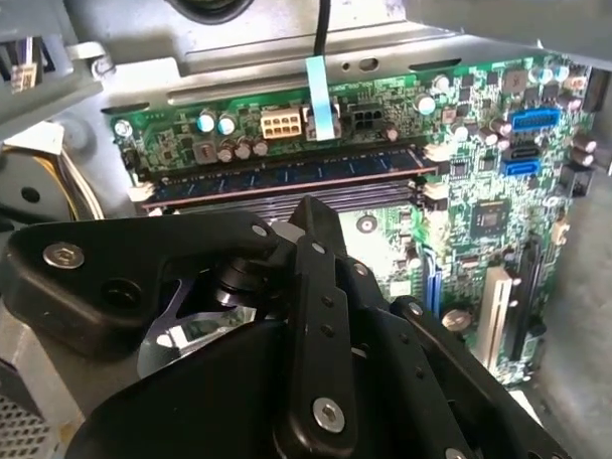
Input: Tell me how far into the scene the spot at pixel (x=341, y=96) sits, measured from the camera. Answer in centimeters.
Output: 19.3 cm
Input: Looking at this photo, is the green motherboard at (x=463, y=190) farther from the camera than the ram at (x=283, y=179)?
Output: Yep
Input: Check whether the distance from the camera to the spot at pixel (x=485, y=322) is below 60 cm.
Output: Yep
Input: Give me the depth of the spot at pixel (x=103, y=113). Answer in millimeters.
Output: 202 mm
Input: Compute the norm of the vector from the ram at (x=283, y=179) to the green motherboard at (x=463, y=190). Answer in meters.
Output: 0.106 m
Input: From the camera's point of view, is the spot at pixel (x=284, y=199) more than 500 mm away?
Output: Nope
